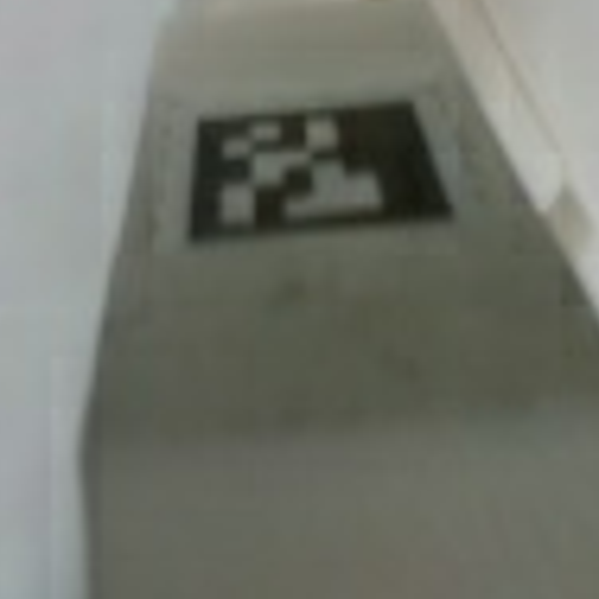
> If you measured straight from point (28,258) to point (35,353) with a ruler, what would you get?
~0.9 centimetres.
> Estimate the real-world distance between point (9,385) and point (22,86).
~2.7 centimetres.
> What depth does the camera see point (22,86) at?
~14.9 centimetres.
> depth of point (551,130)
~13.3 centimetres.
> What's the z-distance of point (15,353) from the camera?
~15.6 centimetres.
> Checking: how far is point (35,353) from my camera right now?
~15.6 centimetres.
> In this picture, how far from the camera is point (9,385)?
~15.6 centimetres.
